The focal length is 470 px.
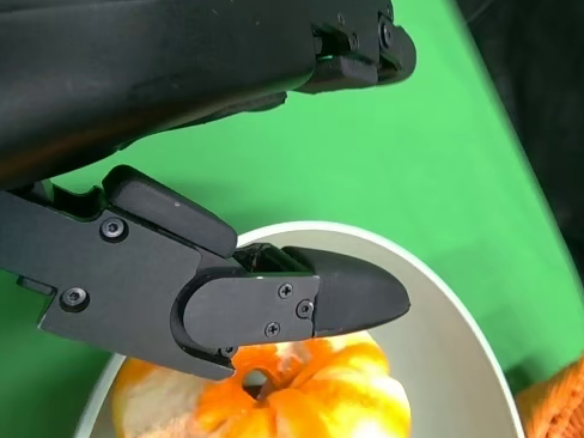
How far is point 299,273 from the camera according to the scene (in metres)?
0.125

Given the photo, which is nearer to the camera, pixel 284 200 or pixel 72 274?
pixel 72 274

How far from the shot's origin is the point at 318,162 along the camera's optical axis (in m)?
0.339

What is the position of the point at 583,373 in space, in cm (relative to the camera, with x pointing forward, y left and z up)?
(27.4, -17.8, -9.5)

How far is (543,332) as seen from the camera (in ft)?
1.353

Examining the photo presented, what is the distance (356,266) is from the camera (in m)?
0.135

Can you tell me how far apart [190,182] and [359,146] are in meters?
0.149

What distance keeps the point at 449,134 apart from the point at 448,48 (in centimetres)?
12.7

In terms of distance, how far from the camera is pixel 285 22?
0.095 m

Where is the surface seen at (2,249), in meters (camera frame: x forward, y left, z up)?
(0.090, 0.053, -0.006)

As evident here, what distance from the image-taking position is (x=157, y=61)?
75mm

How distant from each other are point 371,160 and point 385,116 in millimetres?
55

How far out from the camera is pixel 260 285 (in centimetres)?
11.9

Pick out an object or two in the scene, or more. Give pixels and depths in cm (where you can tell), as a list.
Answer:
- table [438,159]: 41.9 cm
- bread roll [284,436]

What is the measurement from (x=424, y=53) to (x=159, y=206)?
17.16 inches

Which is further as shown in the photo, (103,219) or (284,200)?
(284,200)

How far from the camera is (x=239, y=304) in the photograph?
4.61 inches

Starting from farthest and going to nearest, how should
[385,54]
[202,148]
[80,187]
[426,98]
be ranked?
[426,98], [202,148], [80,187], [385,54]
